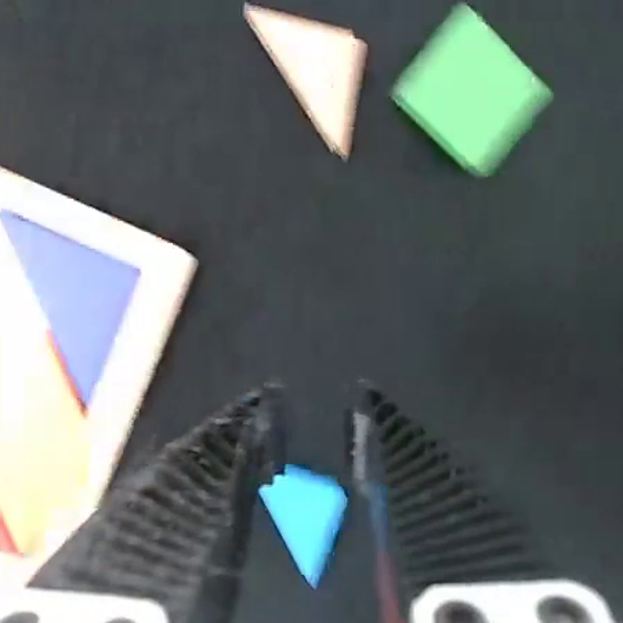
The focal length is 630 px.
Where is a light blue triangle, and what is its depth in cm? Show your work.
Pixel: (304, 520)
Endpoints: (281, 537), (347, 500)
Span in the image = √((347 − 281)² + (537 − 500)²) = 76 px
True span ≈ 2.6 cm
Distance = focal length × true span / span in the image = 630 × 2.6 / 76 = 21.6 cm
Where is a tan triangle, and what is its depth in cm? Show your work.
Pixel: (314, 66)
Endpoints: (287, 86), (360, 39)
Span in the image = √((360 − 287)² + (86 − 39)²) = 87 px
True span ≈ 2.9 cm
Distance = focal length × true span / span in the image = 630 × 2.9 / 87 = 21.0 cm
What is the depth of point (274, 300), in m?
0.212
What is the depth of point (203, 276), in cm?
20.8
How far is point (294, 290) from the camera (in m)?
0.213
